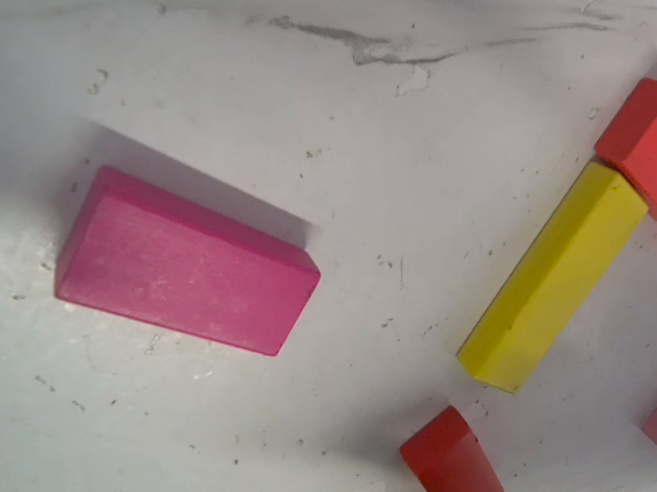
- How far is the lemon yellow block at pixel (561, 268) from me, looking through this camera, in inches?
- 8.0 in
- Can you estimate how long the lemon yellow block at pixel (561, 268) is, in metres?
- 0.089 m
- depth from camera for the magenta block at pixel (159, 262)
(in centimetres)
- 13.0 cm
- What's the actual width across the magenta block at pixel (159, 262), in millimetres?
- 30 mm
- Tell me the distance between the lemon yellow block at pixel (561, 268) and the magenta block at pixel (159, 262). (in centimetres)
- 14.0 cm
